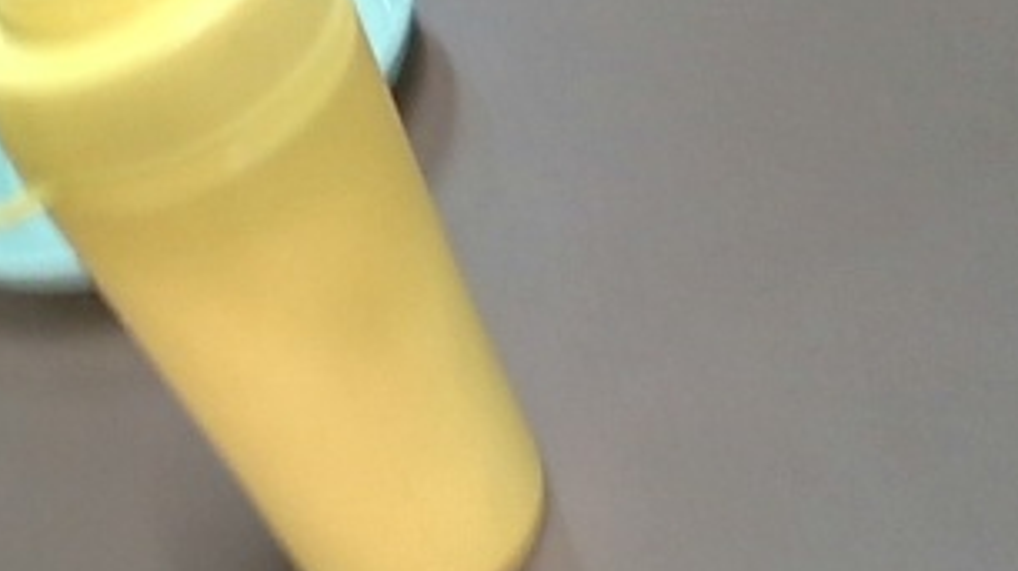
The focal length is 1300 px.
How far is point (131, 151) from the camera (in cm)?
19.0
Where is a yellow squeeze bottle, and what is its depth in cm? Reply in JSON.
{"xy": [158, 48], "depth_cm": 18.2}
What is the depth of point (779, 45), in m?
0.383
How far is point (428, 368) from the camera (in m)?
0.245
